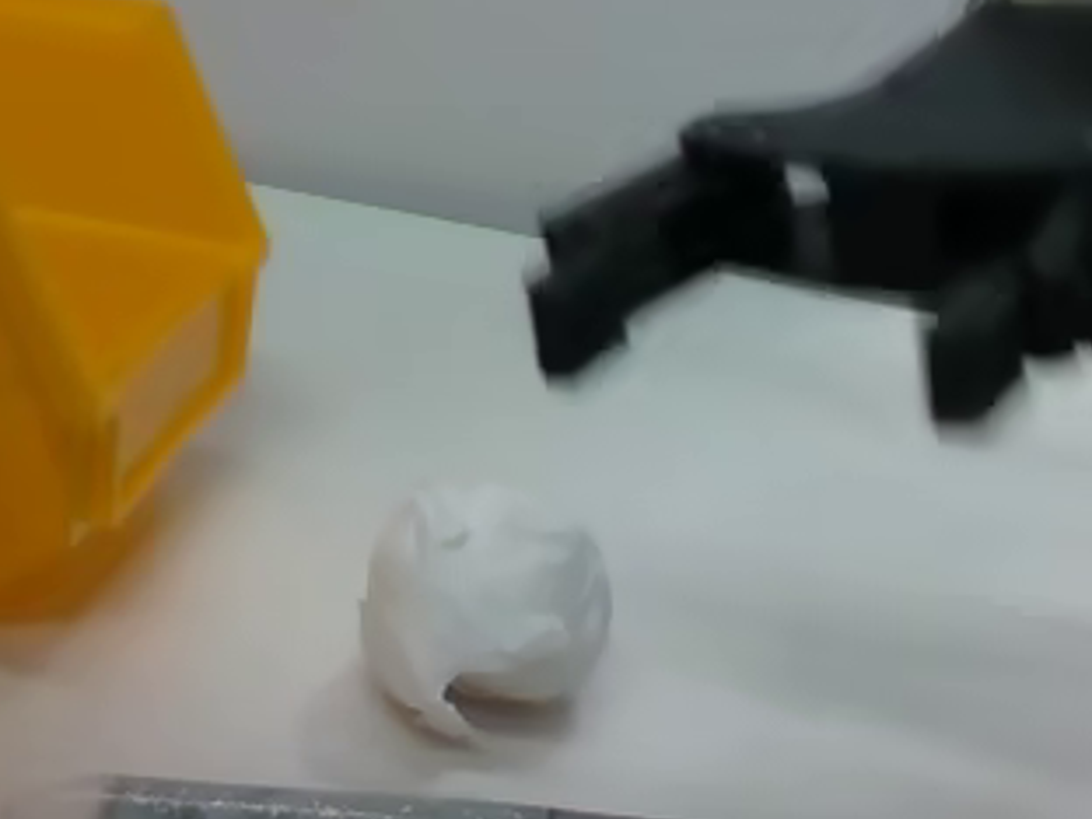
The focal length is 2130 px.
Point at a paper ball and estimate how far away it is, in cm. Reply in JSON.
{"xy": [481, 607], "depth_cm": 42.6}
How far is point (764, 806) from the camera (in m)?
0.428
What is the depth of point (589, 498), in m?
0.575
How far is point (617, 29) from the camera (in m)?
0.849
